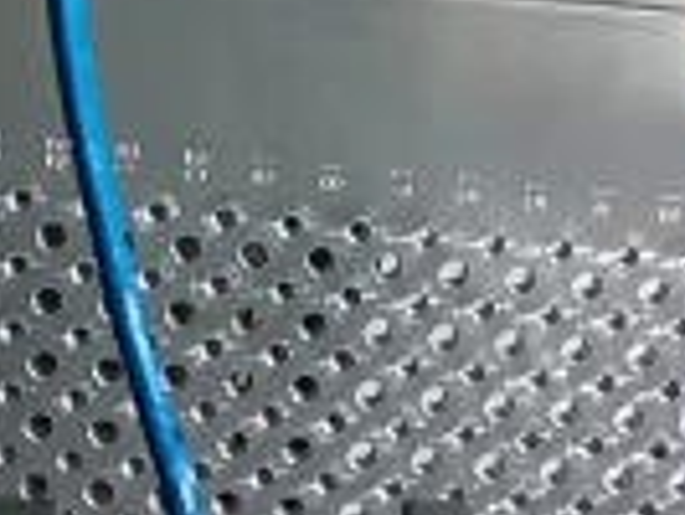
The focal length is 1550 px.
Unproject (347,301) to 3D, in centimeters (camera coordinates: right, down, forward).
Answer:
(0.2, 1.3, 46.5)

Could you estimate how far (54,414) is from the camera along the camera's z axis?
46.3cm

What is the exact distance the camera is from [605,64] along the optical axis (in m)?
0.453

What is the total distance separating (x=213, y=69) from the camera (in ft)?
1.455

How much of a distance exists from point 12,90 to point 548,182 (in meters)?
0.157

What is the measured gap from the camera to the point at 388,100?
1.477 feet

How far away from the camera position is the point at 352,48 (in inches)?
17.54

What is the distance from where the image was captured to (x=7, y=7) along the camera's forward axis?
434 millimetres

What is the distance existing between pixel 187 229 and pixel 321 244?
0.130ft

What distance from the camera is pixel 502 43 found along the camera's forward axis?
449mm

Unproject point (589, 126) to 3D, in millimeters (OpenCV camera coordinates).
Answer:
(70, -37, 457)

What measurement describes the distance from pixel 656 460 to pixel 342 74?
0.154m

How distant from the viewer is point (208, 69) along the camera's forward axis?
0.443m

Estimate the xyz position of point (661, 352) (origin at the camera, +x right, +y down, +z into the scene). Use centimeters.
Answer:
(9.6, 2.9, 47.5)

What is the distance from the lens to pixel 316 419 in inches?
18.53

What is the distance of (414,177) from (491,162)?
0.074ft

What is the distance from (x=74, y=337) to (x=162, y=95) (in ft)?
0.257

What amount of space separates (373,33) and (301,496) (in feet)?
0.467
